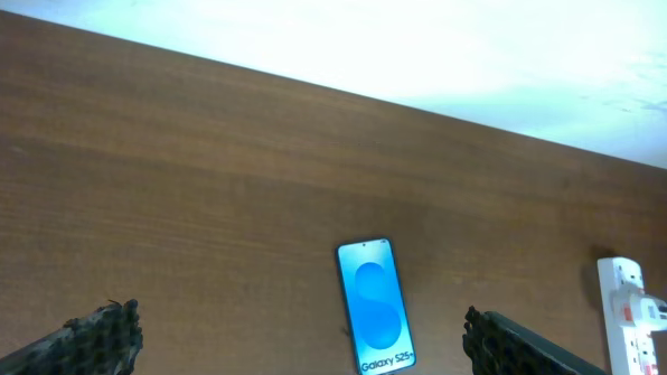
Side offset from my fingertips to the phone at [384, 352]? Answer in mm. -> Right by 89 millimeters
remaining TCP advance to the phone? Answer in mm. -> Approx. 239 millimeters
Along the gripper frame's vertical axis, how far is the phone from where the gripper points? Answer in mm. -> Down by 282 millimeters
